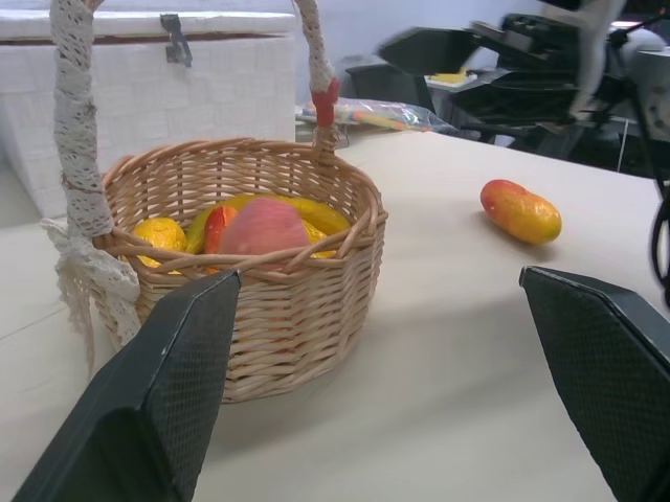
In this picture, how far from the camera is the yellow mango at pixel (520, 210)? (Unit: meters) Format: JSON Answer: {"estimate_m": 0.423}
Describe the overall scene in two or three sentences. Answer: A wicker basket with a lace-wrapped handle sits on a pale tabletop, holding several pieces of fruit or imitation fruit in pink, red and yellow. A red and yellow mango-like fruit lies on the table to the right, with a white woven box behind the basket on the left. Two dark gripper fingers are in the foreground, and another blurry robotic arm or gripper appears at the upper right.
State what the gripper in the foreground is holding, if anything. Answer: Nothing; its fingers are open.
Next: point (86, 39) or point (117, 120), which is closer to the camera? Format: JSON Answer: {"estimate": "point (86, 39)"}
Please report the distance between the lens and point (140, 357). (Unit: meters) Format: JSON Answer: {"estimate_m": 0.062}
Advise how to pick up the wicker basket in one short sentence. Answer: Grip it by its wrapped handle and lift it slowly, keeping it level so nothing inside rolls out.
Tell me how far into the scene point (644, 314) sits, measured from the camera. (Unit: meters) Format: JSON Answer: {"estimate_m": 0.068}
